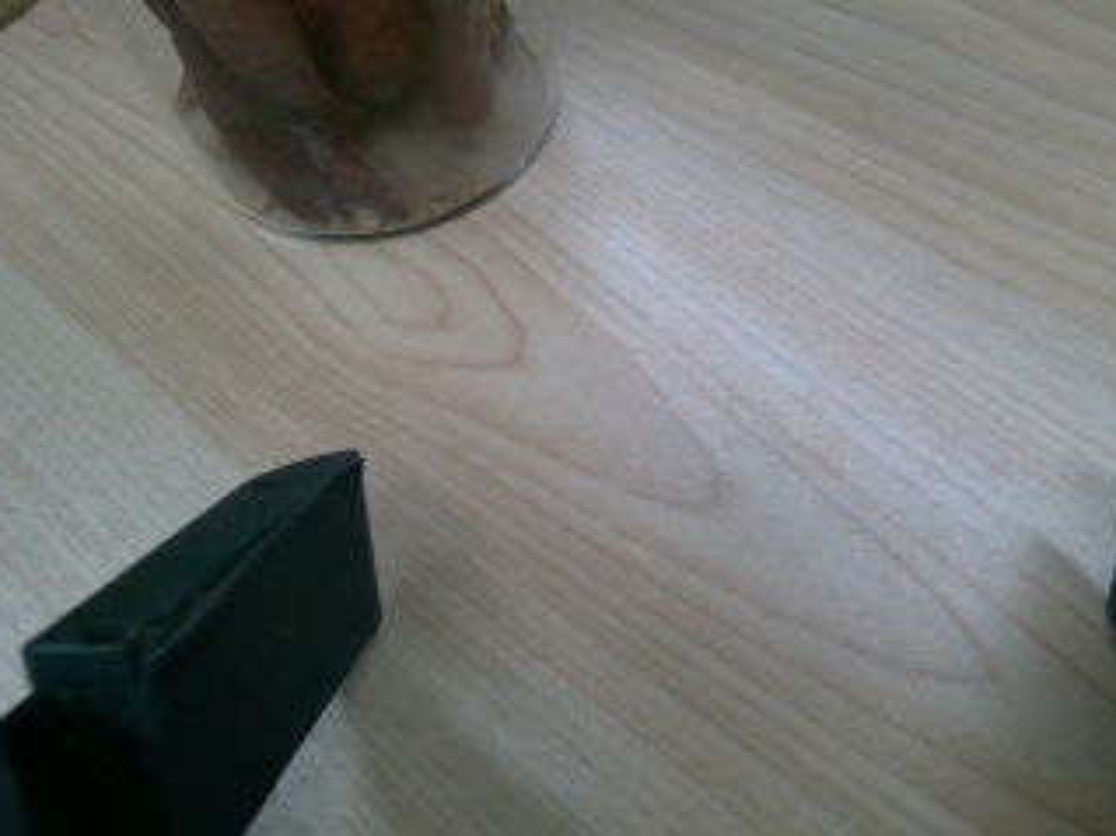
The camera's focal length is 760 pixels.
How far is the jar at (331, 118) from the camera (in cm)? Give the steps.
True size ≈ 5.7 cm
Edges: (169, 118), (551, 118)
Apparent size = 551 - 169 = 382 px
Depth = focal length × true size / apparent size = 760 × 5.7 / 382 = 11.3 cm
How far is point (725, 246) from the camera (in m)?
0.121
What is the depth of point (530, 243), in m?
0.122
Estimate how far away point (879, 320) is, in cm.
11.5
